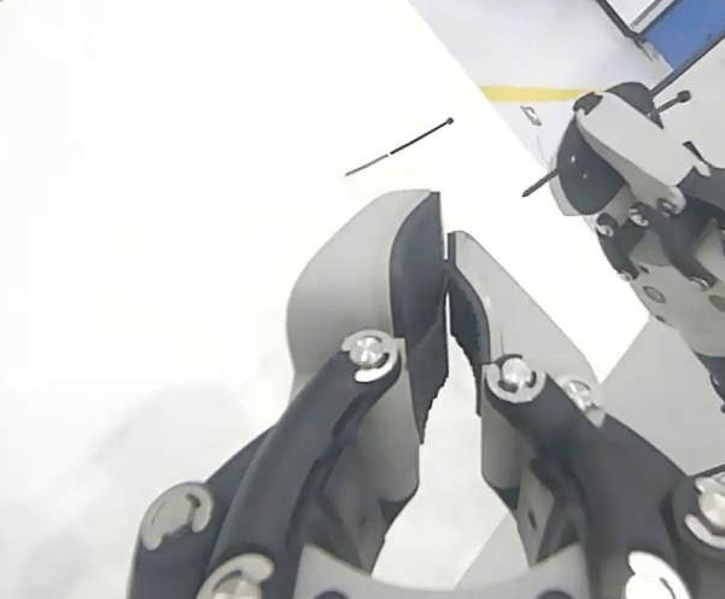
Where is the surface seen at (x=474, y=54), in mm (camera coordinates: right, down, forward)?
(450, -985, 2048)

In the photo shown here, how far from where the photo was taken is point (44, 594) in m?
0.190

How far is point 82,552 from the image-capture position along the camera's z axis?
0.199 m

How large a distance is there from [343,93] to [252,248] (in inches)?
7.22

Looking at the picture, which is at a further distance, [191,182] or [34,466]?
[191,182]

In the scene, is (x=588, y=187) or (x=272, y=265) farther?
(x=272, y=265)

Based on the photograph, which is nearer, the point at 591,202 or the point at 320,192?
the point at 591,202

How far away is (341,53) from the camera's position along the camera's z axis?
1.454ft

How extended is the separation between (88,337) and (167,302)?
0.034 meters

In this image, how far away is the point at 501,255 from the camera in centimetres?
42.2

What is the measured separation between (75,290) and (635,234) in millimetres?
232

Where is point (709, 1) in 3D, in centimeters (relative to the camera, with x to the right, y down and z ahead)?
(253.2, -216.9, 341.8)

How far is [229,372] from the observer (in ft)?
0.838

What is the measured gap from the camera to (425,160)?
433mm

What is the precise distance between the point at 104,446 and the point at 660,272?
8.78 inches

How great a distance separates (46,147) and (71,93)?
40mm

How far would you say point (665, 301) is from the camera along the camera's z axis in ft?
0.731

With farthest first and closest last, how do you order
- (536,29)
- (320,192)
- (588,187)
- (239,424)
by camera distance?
1. (536,29)
2. (320,192)
3. (239,424)
4. (588,187)

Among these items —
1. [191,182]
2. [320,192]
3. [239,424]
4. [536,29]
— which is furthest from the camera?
[536,29]

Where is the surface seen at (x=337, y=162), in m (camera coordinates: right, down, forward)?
(-0.017, -0.094, 0.370)

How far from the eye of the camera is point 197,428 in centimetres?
23.7

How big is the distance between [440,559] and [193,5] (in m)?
0.367

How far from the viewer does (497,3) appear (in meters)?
2.559
